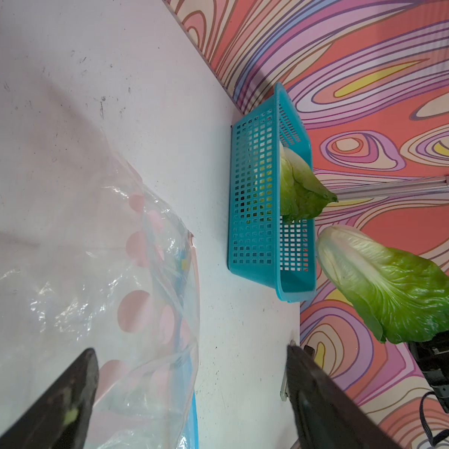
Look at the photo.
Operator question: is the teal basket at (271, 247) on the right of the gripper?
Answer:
yes
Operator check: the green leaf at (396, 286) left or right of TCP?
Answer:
right
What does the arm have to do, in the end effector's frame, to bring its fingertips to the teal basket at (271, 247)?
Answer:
0.125 metres right; 0.124 metres down; 0.270 metres forward
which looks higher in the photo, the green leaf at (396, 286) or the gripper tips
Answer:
the green leaf at (396, 286)
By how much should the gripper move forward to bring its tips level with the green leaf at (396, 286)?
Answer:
0.211 metres
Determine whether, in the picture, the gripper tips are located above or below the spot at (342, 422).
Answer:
above
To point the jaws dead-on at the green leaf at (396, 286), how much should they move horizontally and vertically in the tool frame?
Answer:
0.286 metres right; 0.146 metres down
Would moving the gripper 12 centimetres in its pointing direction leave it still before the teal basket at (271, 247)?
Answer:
yes
